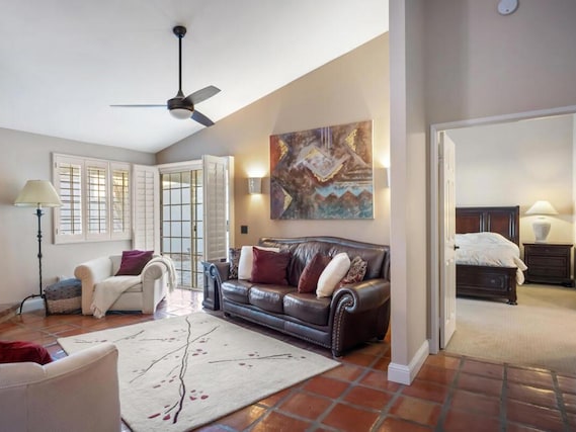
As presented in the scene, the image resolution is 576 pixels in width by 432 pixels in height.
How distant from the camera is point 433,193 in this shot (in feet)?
10.8

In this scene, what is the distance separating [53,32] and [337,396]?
3.92m

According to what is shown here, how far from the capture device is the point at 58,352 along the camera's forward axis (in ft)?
10.8

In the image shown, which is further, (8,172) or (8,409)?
(8,172)

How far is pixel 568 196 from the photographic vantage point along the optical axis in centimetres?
671

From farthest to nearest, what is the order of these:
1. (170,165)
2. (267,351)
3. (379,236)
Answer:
(170,165) → (379,236) → (267,351)

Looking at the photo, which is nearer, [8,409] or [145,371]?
[8,409]

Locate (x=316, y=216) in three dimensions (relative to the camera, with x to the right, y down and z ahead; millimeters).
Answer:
(382, 0, 4768)

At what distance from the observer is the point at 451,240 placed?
12.3 feet

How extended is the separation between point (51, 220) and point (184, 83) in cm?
287

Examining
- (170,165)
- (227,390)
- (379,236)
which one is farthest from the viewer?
(170,165)

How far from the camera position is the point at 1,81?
11.9ft

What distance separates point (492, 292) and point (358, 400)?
3636 millimetres

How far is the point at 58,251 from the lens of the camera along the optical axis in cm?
509

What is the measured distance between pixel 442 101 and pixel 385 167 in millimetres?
1167

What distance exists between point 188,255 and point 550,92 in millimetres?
5290

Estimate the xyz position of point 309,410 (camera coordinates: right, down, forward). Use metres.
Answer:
(0.14, 1.30, 2.34)

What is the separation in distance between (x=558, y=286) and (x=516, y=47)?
5.10 metres

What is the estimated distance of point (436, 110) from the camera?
326 cm

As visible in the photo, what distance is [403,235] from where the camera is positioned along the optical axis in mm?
2740

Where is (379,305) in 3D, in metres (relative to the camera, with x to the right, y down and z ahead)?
(0.86, 0.84, 3.33)

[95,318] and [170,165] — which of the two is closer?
[95,318]

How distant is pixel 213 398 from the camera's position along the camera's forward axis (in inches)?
96.3
